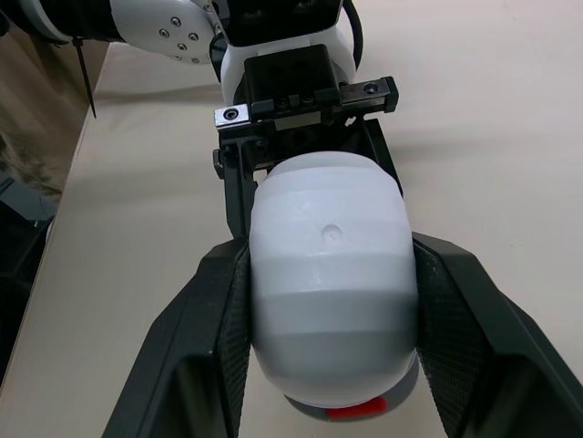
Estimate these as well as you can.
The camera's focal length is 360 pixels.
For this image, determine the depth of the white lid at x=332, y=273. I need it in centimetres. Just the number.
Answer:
7.4
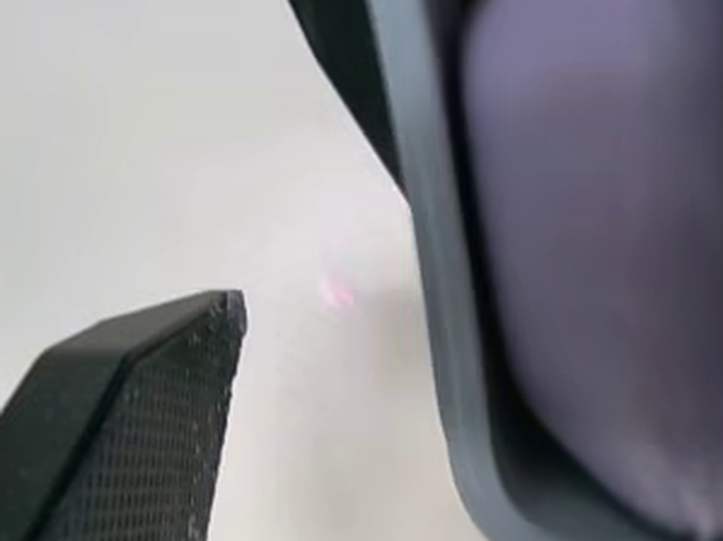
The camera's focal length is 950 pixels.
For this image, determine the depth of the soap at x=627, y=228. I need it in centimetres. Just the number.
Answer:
5.6
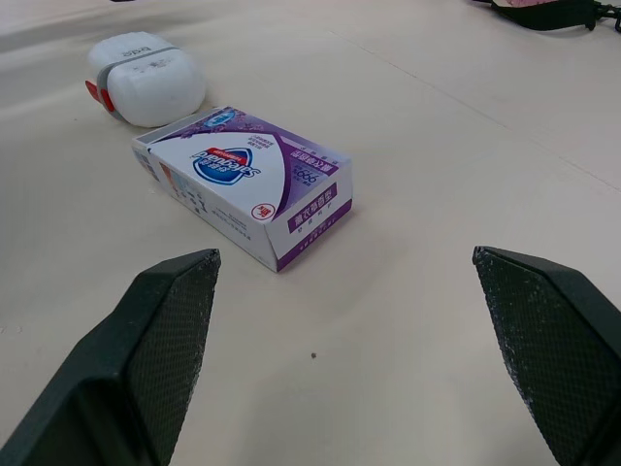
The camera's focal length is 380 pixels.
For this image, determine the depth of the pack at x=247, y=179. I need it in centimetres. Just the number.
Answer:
18.0
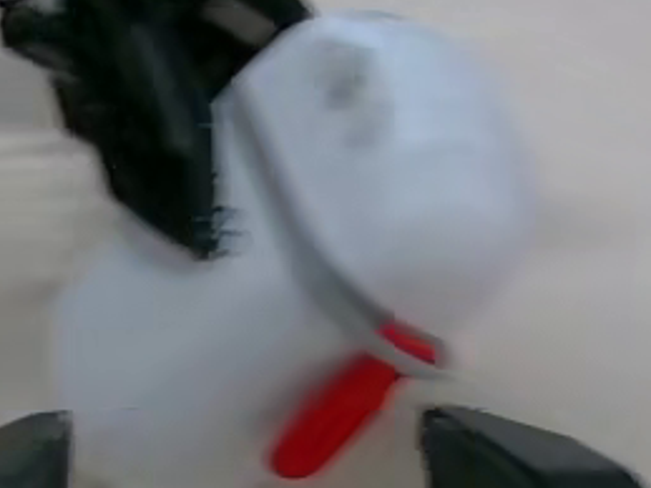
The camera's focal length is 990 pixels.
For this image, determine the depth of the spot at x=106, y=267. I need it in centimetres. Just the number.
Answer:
19.9
